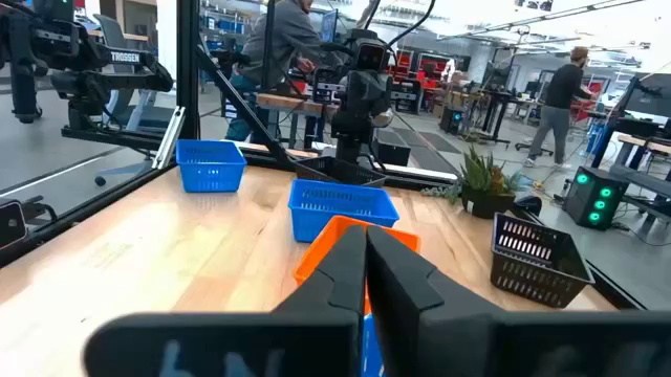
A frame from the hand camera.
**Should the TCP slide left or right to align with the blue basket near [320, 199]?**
left

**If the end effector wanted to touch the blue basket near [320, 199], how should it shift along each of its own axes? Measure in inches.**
1.3 in to the left; 6.0 in down; 16.0 in forward

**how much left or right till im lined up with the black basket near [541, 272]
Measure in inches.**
9.4 in to the right

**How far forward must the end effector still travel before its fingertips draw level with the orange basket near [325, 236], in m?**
~0.254 m

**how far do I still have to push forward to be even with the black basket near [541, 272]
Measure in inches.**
~9.7 in

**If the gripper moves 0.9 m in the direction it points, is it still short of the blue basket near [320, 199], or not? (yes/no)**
no

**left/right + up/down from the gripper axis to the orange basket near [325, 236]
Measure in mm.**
21 mm to the left; 135 mm down

